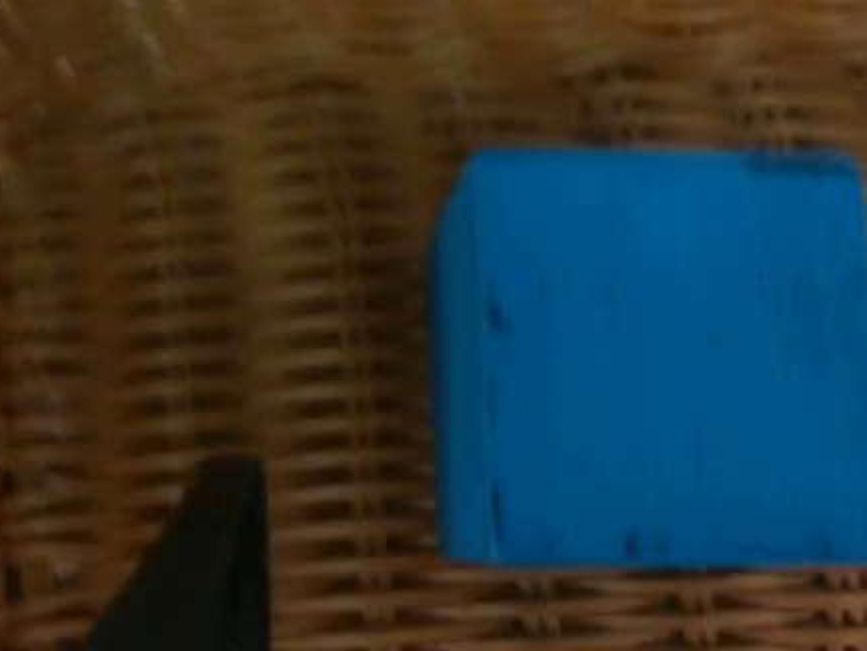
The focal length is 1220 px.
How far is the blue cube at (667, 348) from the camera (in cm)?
14.4
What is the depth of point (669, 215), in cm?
14.9
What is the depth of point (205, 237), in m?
0.207
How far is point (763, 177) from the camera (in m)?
0.151
